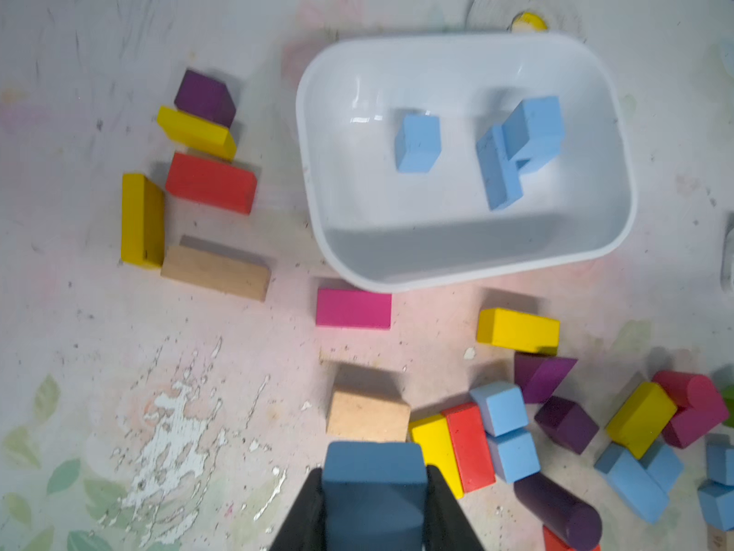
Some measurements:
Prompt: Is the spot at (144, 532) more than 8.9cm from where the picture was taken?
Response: Yep

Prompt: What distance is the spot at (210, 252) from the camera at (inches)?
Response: Approximately 9.9in

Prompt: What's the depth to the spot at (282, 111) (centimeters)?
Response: Approximately 27.2cm

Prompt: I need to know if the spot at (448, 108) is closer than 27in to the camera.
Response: Yep

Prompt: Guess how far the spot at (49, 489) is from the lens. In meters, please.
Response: Approximately 0.211m

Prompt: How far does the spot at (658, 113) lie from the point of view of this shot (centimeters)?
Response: Approximately 32.9cm

